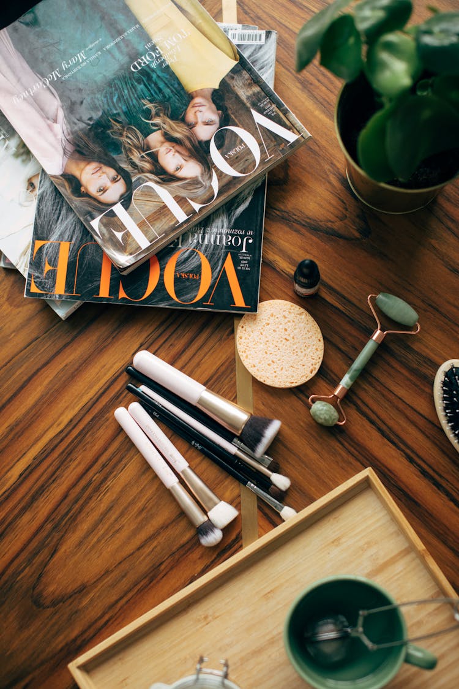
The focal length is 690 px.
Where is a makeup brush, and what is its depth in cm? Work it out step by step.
Position in the image: (208, 452)
Endpoints: (126, 386), (291, 517)
Size in the image = sqrt((291 - 126)**2 + (517 - 386)**2) = 211 px
Actual size ~ 19.4 cm
Depth = focal length * actual size / size in the image = 690 * 19.4 / 211 = 63.4 cm
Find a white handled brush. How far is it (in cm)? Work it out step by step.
Position in the image: (210, 402)
Endpoints: (136, 356), (270, 441)
Size in the image = sqrt((270 - 136)**2 + (441 - 356)**2) = 159 px
Actual size ~ 14.7 cm
Depth = focal length * actual size / size in the image = 690 * 14.7 / 159 = 63.8 cm
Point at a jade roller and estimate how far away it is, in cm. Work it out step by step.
Position in the image: (392, 312)
Endpoints: (318, 423), (402, 299)
Size in the image = sqrt((402 - 318)**2 + (423 - 299)**2) = 150 px
Actual size ~ 13.7 cm
Depth = focal length * actual size / size in the image = 690 * 13.7 / 150 = 63.0 cm
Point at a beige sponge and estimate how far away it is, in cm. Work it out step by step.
Position in the image: (280, 343)
Endpoints: (249, 313), (311, 376)
Size in the image = sqrt((311 - 249)**2 + (376 - 313)**2) = 88 px
Actual size ~ 8.4 cm
Depth = focal length * actual size / size in the image = 690 * 8.4 / 88 = 65.9 cm
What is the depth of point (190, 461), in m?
0.641
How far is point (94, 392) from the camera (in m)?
0.659
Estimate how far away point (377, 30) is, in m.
0.472
